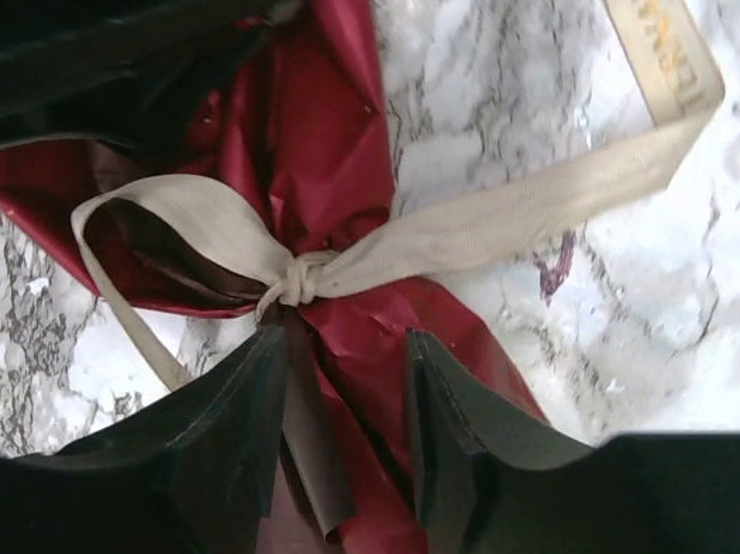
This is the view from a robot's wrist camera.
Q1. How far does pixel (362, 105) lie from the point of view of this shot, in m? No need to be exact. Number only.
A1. 0.16

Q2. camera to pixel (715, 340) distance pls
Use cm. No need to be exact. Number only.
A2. 21

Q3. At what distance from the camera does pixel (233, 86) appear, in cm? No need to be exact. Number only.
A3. 17

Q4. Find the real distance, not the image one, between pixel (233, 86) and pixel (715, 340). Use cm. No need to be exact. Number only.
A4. 20

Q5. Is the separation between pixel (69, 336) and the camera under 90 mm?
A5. no

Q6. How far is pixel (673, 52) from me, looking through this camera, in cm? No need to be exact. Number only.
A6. 20

